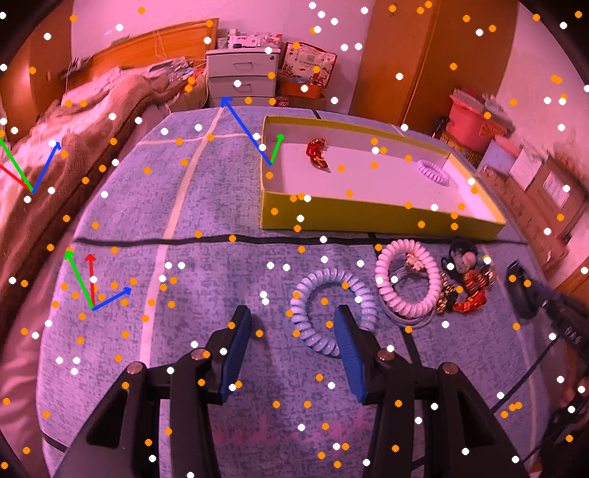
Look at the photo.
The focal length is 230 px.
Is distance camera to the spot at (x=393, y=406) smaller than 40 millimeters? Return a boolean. false
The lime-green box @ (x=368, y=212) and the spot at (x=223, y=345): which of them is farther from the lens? the lime-green box @ (x=368, y=212)
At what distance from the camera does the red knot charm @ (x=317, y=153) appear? 218 millimeters
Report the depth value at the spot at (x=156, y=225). 151 millimeters
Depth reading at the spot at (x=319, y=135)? 245 millimeters
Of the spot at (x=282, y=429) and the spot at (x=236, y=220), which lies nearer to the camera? the spot at (x=282, y=429)
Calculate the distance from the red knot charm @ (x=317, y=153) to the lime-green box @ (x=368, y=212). 102 millimeters
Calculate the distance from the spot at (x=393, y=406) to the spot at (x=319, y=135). 269 millimeters
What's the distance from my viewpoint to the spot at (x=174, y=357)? 100 millimeters
